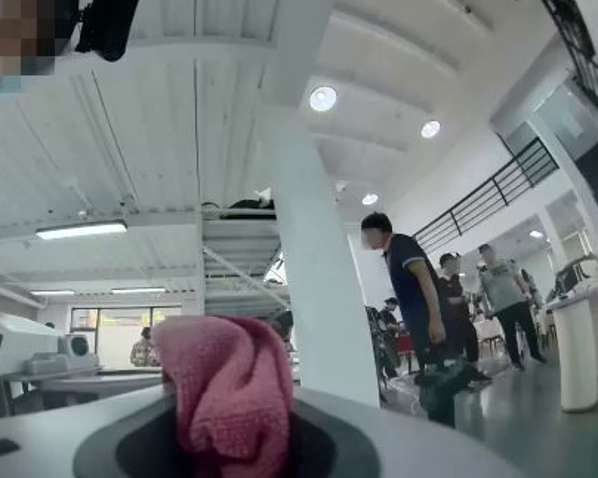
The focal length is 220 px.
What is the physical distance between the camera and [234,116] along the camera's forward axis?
1680 mm

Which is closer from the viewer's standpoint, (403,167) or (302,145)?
(302,145)

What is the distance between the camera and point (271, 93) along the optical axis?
4.651 ft

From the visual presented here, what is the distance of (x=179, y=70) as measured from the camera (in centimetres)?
122.9

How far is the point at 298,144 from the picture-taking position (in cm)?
132.0

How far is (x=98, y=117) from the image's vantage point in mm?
1226

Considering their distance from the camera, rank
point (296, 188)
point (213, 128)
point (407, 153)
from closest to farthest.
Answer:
point (296, 188), point (213, 128), point (407, 153)

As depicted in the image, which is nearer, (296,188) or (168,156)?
(296,188)

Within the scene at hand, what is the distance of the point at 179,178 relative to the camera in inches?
80.08

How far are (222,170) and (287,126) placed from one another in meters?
1.01

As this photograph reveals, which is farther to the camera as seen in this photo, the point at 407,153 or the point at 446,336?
the point at 407,153

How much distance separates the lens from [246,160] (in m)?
2.10

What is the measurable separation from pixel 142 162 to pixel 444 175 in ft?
22.28

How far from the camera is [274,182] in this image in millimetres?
1224

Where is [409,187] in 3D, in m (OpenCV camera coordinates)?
(3.366, -1.602, 6.814)

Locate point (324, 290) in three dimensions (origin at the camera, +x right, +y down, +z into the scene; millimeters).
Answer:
(114, 217, 950)

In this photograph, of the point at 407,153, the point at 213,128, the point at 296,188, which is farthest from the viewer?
the point at 407,153

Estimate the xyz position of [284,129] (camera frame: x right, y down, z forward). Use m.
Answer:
(-0.066, -0.677, 1.351)

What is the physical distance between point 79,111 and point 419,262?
2722 mm

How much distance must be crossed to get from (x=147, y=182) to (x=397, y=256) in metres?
2.36

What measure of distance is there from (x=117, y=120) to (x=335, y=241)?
6.057 ft

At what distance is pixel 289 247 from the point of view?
1063mm

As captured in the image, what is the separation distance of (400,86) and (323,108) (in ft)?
7.99
